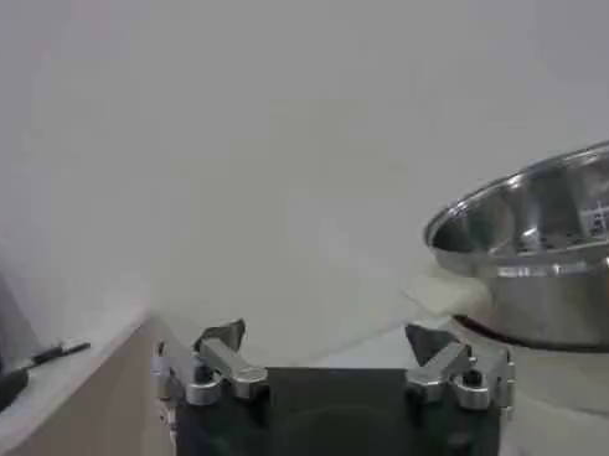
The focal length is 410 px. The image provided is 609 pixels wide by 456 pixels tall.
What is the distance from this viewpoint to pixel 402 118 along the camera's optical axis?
0.66m

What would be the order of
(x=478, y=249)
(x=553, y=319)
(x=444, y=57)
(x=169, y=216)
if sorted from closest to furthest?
1. (x=553, y=319)
2. (x=478, y=249)
3. (x=444, y=57)
4. (x=169, y=216)

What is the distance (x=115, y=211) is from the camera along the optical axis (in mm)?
716

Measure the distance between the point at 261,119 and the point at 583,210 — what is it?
471 mm

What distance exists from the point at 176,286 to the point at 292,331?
223 millimetres

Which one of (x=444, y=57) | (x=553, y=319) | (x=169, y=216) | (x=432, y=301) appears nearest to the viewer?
(x=553, y=319)

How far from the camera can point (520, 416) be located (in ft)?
1.17

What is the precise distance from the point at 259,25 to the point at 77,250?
50.1 cm

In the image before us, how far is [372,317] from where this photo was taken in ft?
2.40

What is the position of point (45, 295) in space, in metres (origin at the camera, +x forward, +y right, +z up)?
(0.746, -0.475, -0.124)

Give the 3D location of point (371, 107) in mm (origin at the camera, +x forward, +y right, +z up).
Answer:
(662, 109, 196)

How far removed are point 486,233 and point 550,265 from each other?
20.7 centimetres

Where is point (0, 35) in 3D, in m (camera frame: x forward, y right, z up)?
(0.670, -0.499, 0.317)

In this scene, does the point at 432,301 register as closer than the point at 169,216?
Yes

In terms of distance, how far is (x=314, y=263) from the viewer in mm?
718

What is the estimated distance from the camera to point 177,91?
0.68 m

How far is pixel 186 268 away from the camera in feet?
2.39

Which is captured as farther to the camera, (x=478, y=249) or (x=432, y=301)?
(x=478, y=249)

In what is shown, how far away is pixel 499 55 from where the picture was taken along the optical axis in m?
0.63

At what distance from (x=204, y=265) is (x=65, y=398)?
298 millimetres

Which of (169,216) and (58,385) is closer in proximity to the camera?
(58,385)

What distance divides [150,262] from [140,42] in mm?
369

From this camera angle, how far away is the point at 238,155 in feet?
2.26
